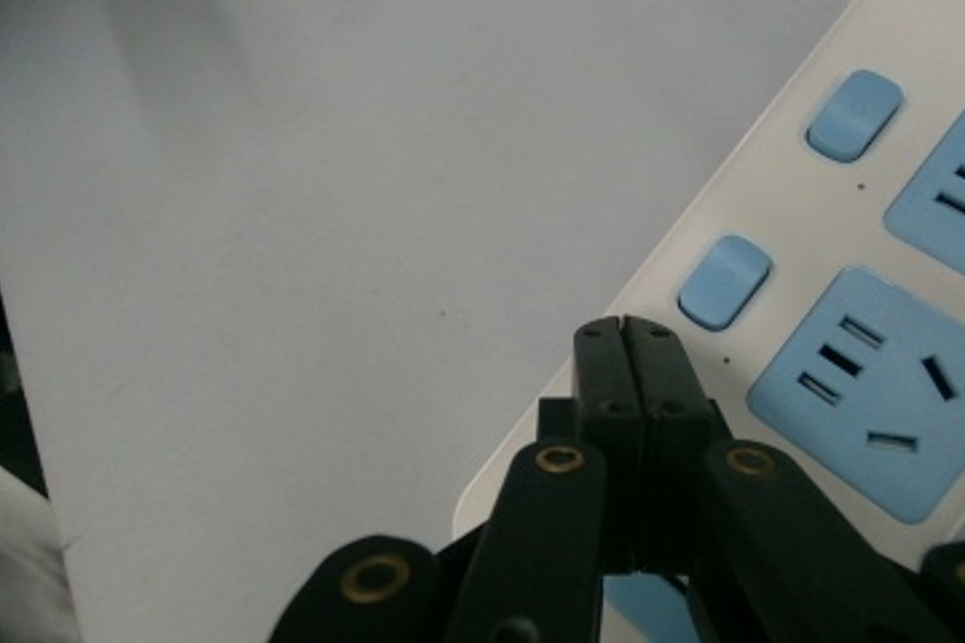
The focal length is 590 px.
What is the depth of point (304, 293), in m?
0.17
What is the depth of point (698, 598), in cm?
7.0
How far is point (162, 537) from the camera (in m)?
0.16
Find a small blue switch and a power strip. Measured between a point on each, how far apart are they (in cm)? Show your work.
Small blue switch: pixel (861, 105), depth ~ 11.1 cm
Power strip: pixel (880, 279), depth ~ 10.4 cm
Gap across the image ~ 3.4 cm
Depth gap = 11.1 - 10.4 = 0.7 cm
Total distance = sqrt(gap across the image**2 + depth gap**2) = sqrt(3.4**2 + 0.7**2) = 3.5 cm
